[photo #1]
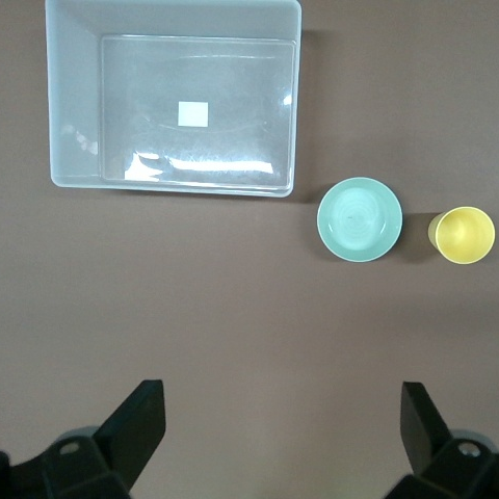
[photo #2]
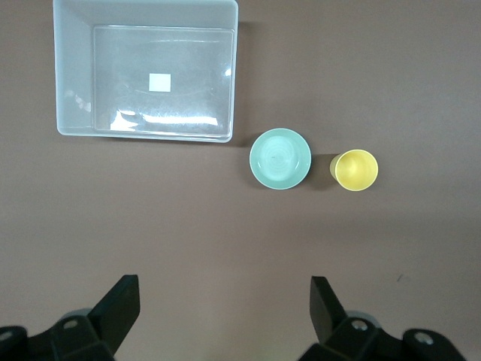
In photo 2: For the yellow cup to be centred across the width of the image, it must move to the left.
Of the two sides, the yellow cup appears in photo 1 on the right.
